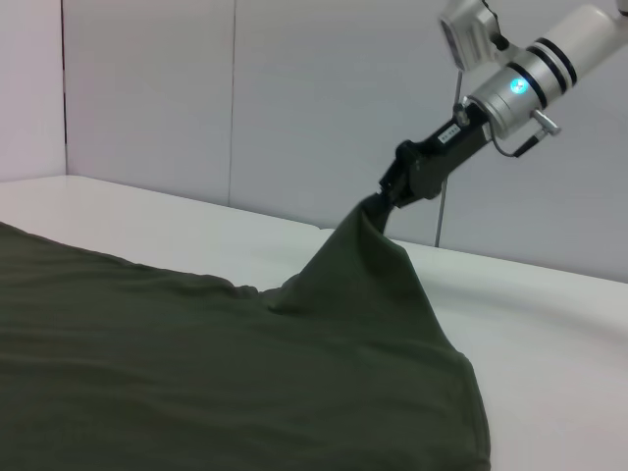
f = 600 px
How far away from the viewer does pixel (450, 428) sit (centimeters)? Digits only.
41.0
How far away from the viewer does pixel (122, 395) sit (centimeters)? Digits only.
42.2
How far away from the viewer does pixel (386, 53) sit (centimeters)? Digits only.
86.2
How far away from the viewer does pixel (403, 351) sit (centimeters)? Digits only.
51.1
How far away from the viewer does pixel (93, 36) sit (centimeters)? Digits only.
109.7
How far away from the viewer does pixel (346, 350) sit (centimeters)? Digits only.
51.0
